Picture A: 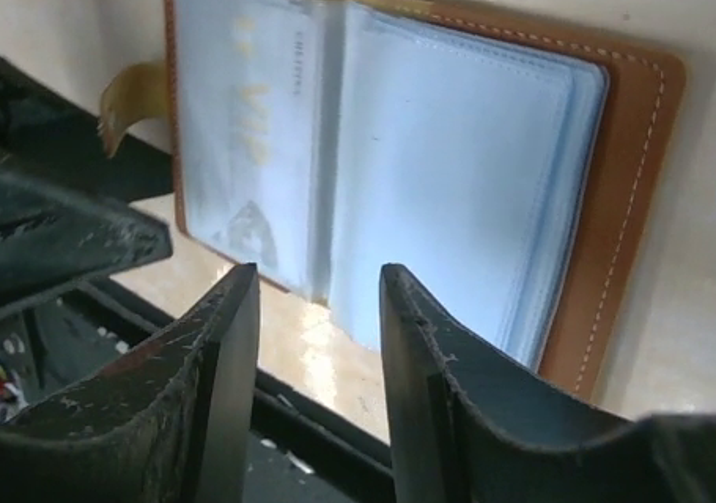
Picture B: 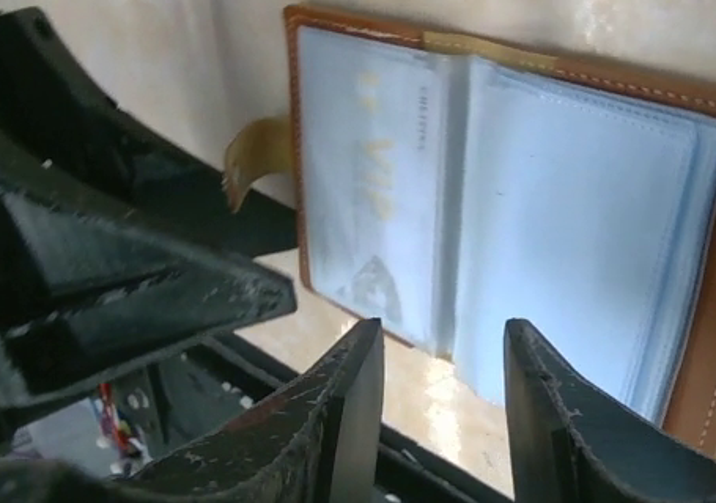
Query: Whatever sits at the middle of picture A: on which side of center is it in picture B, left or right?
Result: right
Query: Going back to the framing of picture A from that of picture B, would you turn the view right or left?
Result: right
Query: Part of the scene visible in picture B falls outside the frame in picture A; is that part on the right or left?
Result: left
